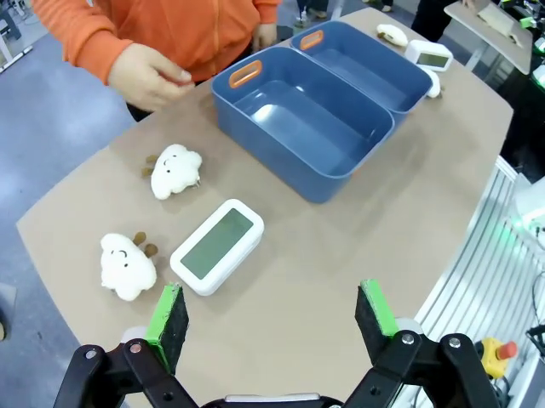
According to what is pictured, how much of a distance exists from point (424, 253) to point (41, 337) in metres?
1.554

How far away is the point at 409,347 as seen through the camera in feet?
0.289

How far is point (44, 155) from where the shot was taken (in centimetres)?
150.1

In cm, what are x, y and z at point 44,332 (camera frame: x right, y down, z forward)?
(-106.1, 58.0, 107.6)

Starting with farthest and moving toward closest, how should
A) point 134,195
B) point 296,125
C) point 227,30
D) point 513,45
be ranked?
point 513,45, point 227,30, point 296,125, point 134,195

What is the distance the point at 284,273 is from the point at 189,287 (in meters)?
0.141

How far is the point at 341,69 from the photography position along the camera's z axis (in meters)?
0.666

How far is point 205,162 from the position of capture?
20.47 inches

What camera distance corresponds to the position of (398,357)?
8.4 cm

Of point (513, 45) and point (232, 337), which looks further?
point (513, 45)

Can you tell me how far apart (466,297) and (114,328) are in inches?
28.60

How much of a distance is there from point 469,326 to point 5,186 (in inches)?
89.37

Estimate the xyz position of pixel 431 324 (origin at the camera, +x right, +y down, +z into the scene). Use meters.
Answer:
(0.346, 0.252, 0.578)

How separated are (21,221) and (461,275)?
37.20 inches

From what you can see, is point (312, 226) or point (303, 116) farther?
point (303, 116)

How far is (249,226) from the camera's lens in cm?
42.6

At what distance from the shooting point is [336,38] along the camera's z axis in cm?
65.9

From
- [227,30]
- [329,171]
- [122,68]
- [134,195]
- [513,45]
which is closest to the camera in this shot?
[122,68]

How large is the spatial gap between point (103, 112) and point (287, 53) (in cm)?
159.8

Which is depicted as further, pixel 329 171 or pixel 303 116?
pixel 303 116

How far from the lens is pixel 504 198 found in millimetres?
756

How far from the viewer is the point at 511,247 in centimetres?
68.5

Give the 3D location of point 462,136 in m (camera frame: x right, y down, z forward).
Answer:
(0.458, -0.174, 0.631)
